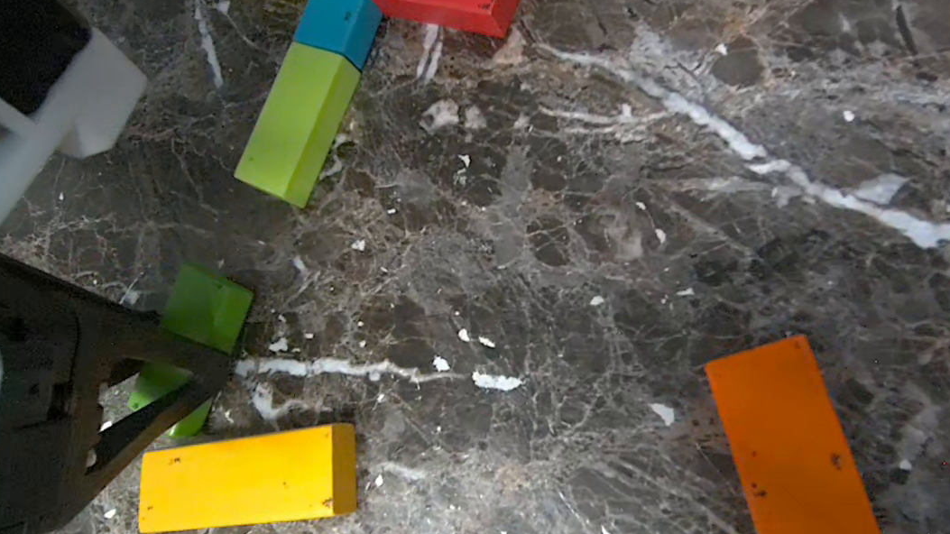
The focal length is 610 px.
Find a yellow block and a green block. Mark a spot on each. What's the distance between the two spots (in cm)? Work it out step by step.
Yellow block: pixel (272, 477), depth ≈ 22.0 cm
Green block: pixel (308, 102), depth ≈ 25.1 cm
Offset in the image plane ≈ 13.6 cm
Depth offset = 25.1 - 22.0 = 3.1 cm
Straight-line distance = √(offset in the image plane² + depth offset²) = √(13.6² + 3.1²) = 13.9 cm
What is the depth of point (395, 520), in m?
0.217
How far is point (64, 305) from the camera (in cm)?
17.4
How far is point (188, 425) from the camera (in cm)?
24.9
